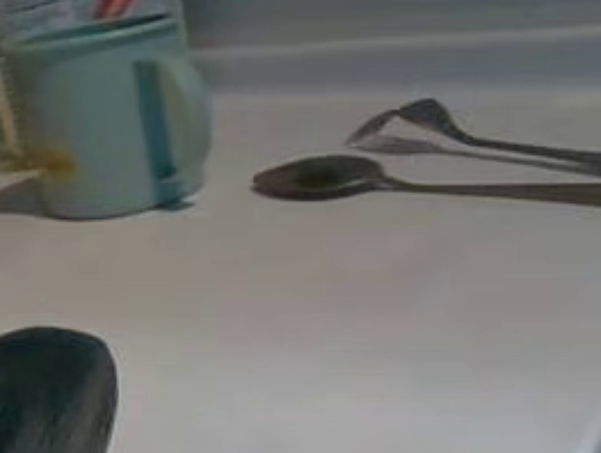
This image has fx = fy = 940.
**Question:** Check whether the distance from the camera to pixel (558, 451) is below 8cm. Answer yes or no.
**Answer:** no

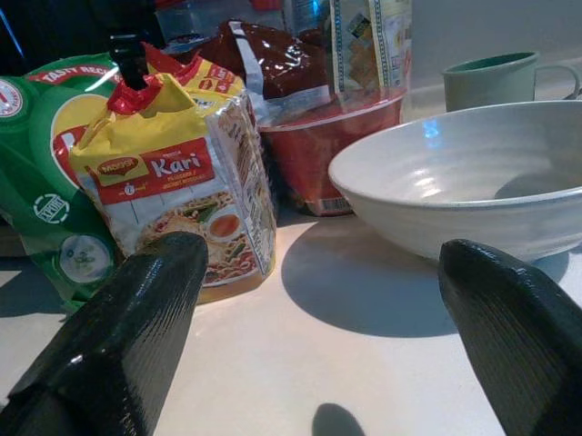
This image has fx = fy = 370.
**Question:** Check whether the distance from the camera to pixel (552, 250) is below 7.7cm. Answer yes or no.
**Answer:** no

